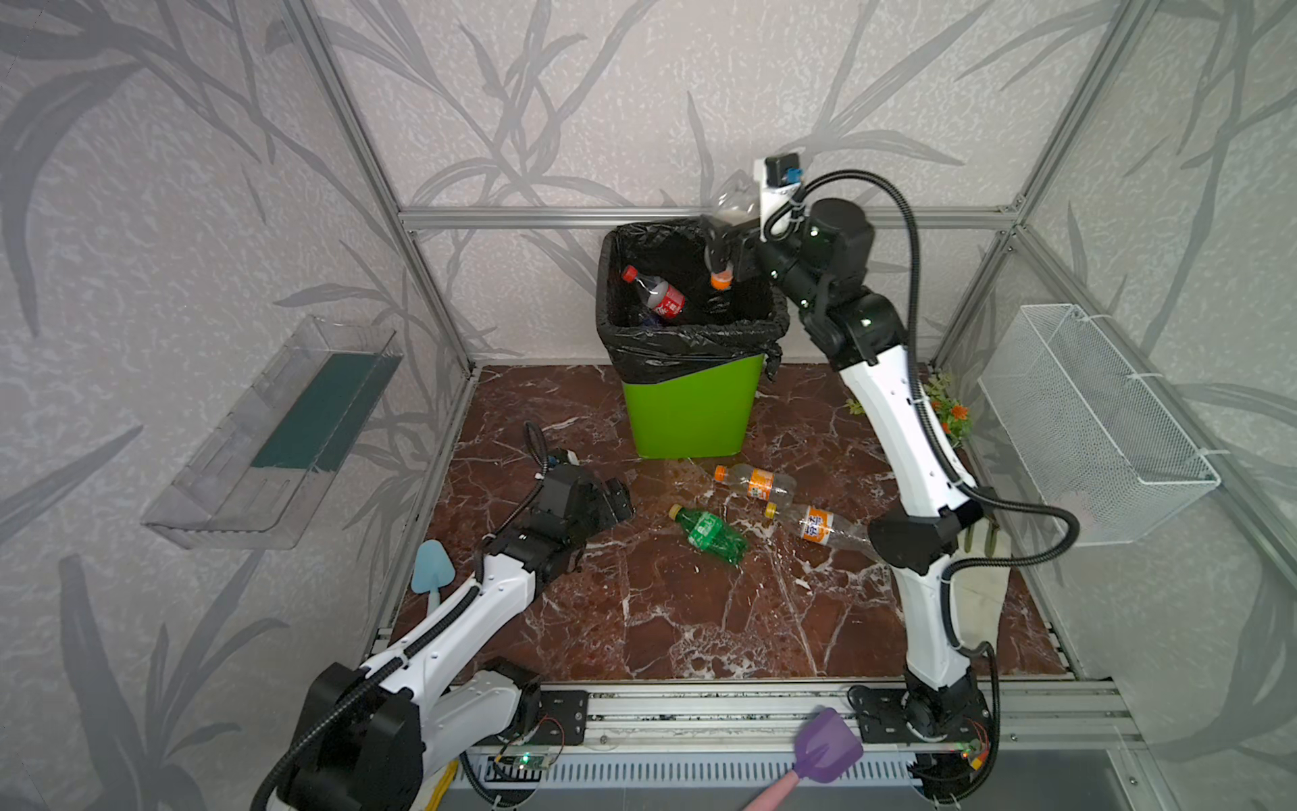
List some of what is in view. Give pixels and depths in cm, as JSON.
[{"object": "aluminium base rail", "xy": [617, 732], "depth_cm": 74.0}, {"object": "green plastic trash bin", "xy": [705, 413], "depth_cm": 95.7}]
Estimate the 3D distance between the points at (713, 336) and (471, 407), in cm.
68.3
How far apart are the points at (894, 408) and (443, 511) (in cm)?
86.5
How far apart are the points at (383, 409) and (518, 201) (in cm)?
48.0
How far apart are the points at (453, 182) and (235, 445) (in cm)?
57.5
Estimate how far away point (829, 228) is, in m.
0.496
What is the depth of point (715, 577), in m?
0.897
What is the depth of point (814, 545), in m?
0.921
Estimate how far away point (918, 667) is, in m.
0.653
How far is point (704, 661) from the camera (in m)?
0.807
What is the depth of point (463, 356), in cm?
125.3
